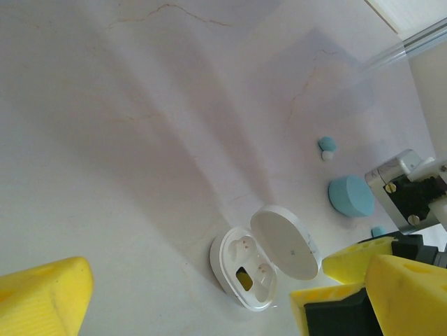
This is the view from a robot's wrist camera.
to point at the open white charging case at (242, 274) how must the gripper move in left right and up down right by 0 inches; down by 3 inches
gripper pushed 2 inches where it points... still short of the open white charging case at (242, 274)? yep
